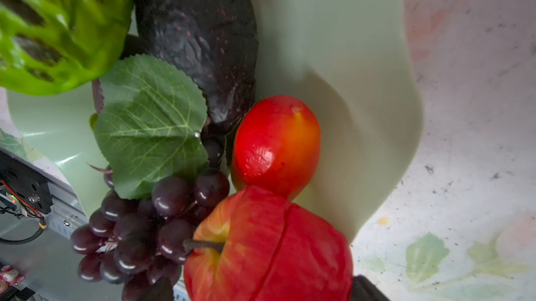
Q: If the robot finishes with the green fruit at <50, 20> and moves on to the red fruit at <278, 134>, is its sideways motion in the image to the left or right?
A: Right
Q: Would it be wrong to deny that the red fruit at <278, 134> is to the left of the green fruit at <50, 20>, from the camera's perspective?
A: No
